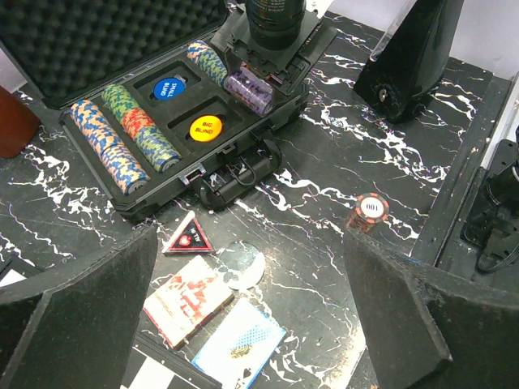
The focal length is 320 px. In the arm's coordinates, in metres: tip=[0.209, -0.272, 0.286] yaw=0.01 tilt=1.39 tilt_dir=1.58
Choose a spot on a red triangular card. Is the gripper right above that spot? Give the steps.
Red triangular card: at (190, 239)
Where the gripper would land: (252, 319)
Gap right in the image ≈ -0.084 m
Gap up in the image ≈ 0.102 m
Image right, in the arm's axes = (cos(yaw), sin(yaw)) = (cos(0.01), sin(0.01)) = (1.000, 0.010)
Image up, in the arm's axes = (-sin(yaw), cos(yaw)) = (-0.010, 1.000)
Move = gap right × image right + gap up × image up = -0.084 × (1.000, 0.010) + 0.102 × (-0.010, 1.000) = (-0.085, 0.101) m
Goal = tip + move = (0.209, -0.272) + (-0.085, 0.101) = (0.124, -0.171) m
Length of the move = √((-0.085)² + 0.101²) = 0.132 m
Lined up (within 0.02 m)? 0.132 ≥ 0.02, so no
